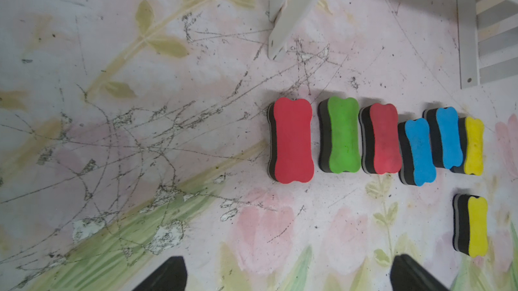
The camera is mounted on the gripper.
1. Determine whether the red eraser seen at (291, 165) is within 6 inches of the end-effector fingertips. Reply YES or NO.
YES
